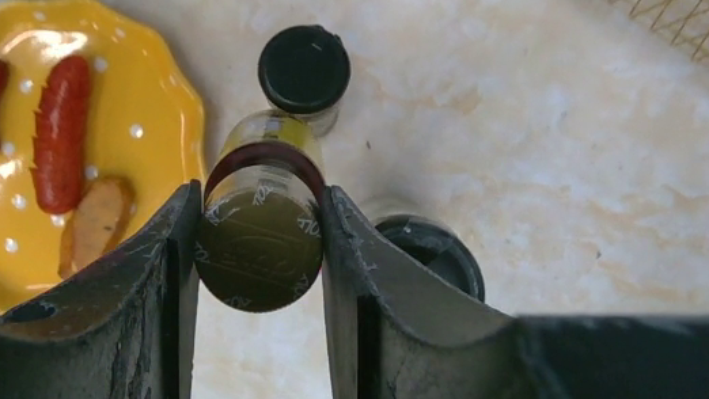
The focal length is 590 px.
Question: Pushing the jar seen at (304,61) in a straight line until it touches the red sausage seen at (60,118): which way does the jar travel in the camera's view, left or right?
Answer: Left

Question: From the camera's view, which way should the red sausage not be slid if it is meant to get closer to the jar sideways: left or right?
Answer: Left

